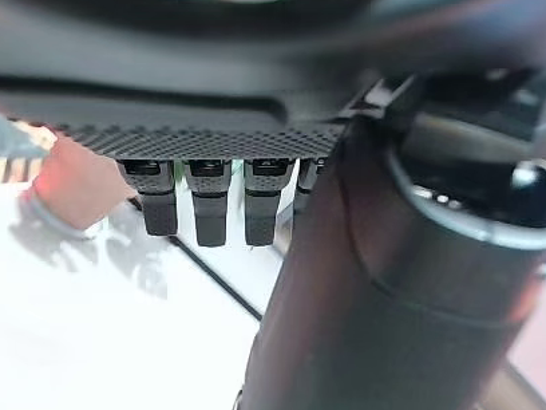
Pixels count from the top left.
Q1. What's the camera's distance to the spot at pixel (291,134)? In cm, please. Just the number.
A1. 8.0

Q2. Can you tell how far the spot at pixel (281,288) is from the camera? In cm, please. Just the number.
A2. 8.0

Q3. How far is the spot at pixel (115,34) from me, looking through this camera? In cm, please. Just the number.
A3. 5.0

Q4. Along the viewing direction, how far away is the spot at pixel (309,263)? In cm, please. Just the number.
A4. 7.0

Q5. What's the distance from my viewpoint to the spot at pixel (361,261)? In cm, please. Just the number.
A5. 6.0

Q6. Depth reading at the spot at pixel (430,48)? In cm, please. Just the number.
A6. 5.2

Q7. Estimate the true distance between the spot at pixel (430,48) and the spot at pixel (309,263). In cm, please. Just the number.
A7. 3.5

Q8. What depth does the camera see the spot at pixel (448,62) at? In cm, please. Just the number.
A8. 5.4

